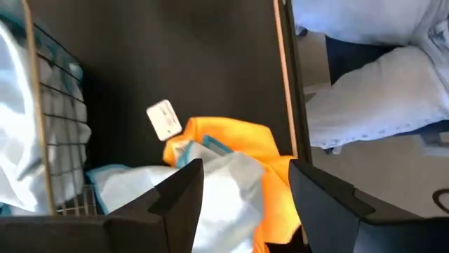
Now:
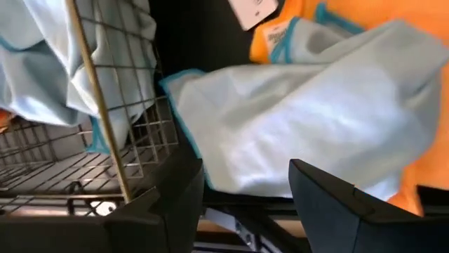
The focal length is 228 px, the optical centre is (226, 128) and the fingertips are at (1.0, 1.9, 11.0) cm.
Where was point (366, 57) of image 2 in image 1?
[226, 172]
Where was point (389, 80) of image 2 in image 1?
[236, 185]
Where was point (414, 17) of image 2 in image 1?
[254, 145]
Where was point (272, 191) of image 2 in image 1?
out of view
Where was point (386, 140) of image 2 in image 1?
[238, 218]
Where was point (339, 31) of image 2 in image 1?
[217, 151]
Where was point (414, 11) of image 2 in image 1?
[254, 142]
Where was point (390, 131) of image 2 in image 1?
[240, 213]
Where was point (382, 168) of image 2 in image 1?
[240, 235]
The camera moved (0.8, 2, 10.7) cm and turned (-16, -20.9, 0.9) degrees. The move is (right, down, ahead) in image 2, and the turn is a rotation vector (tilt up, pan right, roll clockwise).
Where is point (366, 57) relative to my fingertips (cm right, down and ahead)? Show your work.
Same point in image 1: (226, 172)
Lens distortion: small
With the camera's turn undone = (226, 172) rotated by (16, 20.9, -0.9) degrees = (313, 107)
Parallax in x = 313 - 366 = -53 px
Pixels from centre = 313 - 226 = 87 px
Depth = (focal length × move right - pixels from centre × move ahead) / parallax = (228 × 0.8 - 87 × 10.7) / (-53) = (182.4 - 930.9) / (-53) = -748.5 / (-53) = 14.1 cm
Right of the camera = (x - centre x) × depth / focal length = (366 - 226) × 14.1 / 228 = 8.7 cm
Down from the camera = (y - centre y) × depth / focal length = (57 - 128) × 14.1 / 228 = -4.4 cm
From the fingertips = (right, down, depth) - fingertips = (8.7, -4.4, 14.1) - (1.0, 1.9, 11.0) = (7.7, -6.3, 3.1) cm
Between the fingers? no
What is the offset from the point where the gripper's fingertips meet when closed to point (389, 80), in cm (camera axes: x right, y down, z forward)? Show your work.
Same point in image 1: (236, 185)
Lens distortion: small
With the camera's turn undone = (236, 185) rotated by (16, 20.9, -0.9) degrees = (324, 121)
Parallax in x = 324 - 389 = -65 px
Pixels from centre = 324 - 226 = 98 px
Depth = (focal length × move right - pixels from centre × move ahead) / parallax = (228 × 0.8 - 98 × 10.7) / (-65) = (182.4 - 1048.6) / (-65) = -866.2 / (-65) = 13.3 cm
Right of the camera = (x - centre x) × depth / focal length = (389 - 226) × 13.3 / 228 = 9.5 cm
Down from the camera = (y - centre y) × depth / focal length = (80 - 128) × 13.3 / 228 = -2.8 cm
From the fingertips = (right, down, depth) - fingertips = (9.5, -2.8, 13.3) - (1.0, 1.9, 11.0) = (8.5, -4.7, 2.3) cm
Between the fingers? no
